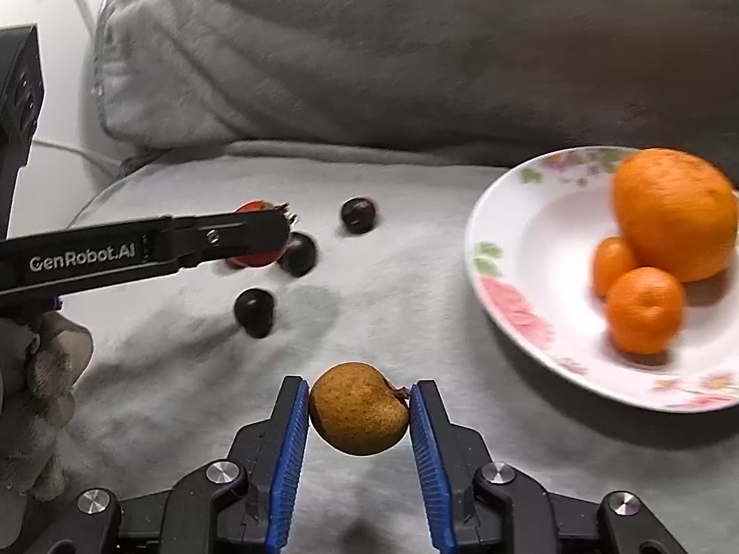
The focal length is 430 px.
To push the smaller oval orange fruit located at x=646, y=297 out of the shot without it ever being centred, should the camera turn right or left?
Left.

To move the smaller oval orange fruit located at x=646, y=297 onto the spot of the small brown fruit located at x=360, y=413 by the shortest path, which way does it go in the image, left or right?
Left.

Would turning the camera left swing it away from or toward the flowered white plate located at x=538, y=225?
Away from.

